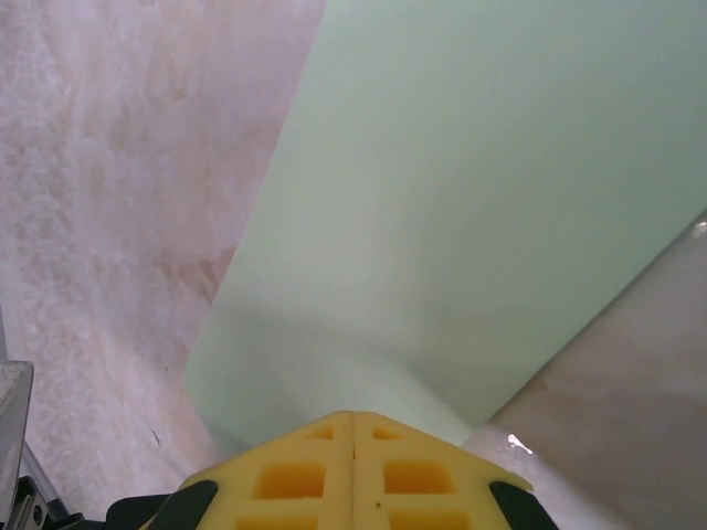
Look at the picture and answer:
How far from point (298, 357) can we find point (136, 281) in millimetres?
125

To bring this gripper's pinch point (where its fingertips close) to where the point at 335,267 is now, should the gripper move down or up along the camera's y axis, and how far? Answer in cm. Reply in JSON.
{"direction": "up", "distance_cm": 3.6}

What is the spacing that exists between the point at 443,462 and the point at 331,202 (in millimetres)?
75

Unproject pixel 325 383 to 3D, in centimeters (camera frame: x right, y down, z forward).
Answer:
(-0.9, 3.5, 13.3)

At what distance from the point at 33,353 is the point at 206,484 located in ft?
1.477

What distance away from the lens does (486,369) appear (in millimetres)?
97

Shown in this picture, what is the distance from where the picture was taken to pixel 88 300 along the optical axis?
27.6 cm

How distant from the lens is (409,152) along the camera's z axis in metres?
0.103

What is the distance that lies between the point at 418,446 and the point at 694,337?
0.049 meters

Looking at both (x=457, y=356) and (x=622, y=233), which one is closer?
(x=622, y=233)

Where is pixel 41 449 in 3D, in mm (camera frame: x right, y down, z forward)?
(-324, 187, 445)

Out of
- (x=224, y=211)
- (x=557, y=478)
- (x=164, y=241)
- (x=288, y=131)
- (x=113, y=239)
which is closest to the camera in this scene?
(x=557, y=478)

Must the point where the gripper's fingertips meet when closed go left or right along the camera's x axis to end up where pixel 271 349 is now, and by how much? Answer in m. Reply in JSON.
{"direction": "left", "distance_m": 0.029}

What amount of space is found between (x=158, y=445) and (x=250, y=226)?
0.153 m

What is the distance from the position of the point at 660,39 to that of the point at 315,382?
0.116m

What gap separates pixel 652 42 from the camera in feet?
0.228

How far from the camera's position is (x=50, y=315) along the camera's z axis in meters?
0.349

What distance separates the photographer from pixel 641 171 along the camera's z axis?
7.3cm

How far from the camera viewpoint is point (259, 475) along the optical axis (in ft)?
0.221

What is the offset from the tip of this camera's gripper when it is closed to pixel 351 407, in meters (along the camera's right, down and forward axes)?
(-0.001, 0.005, 0.033)

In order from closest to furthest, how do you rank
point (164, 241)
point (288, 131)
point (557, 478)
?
point (557, 478)
point (288, 131)
point (164, 241)

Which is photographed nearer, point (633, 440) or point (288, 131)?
point (633, 440)

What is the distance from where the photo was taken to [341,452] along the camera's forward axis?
7.2 cm

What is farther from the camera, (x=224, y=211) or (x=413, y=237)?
(x=224, y=211)

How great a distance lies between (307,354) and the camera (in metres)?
0.137

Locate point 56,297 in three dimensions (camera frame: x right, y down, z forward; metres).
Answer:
(-0.227, 0.021, 0.329)

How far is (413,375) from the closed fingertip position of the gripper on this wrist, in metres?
0.024
